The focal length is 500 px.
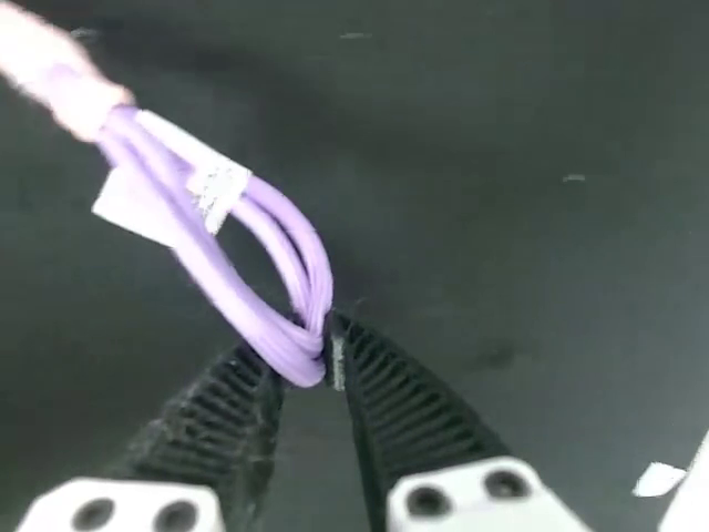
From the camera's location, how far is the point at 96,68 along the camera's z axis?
0.158m

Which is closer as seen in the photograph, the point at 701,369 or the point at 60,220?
the point at 60,220

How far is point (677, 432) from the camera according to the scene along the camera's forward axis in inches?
10.43

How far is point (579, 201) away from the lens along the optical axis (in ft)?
0.679

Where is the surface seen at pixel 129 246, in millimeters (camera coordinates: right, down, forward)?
(-77, -5, 177)

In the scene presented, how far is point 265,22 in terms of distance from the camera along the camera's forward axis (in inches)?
6.35

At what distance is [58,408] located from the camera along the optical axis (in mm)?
198

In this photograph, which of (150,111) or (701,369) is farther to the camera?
(701,369)

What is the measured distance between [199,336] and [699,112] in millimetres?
220

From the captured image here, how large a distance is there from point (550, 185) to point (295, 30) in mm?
114

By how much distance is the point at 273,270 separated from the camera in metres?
0.196

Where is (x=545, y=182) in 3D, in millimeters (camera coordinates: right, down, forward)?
(79, -31, 201)

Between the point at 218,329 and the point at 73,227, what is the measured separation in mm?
63

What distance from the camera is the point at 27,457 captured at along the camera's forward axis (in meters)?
0.203

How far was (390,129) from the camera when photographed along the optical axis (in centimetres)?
18.0

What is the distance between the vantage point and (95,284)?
0.591 ft

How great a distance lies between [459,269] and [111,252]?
13.3cm

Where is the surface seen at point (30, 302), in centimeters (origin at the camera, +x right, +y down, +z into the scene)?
(-11.3, 1.5, 17.9)

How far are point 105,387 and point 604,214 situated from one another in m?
0.214

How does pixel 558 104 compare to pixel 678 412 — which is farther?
pixel 678 412

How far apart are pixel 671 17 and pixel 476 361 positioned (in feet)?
0.512
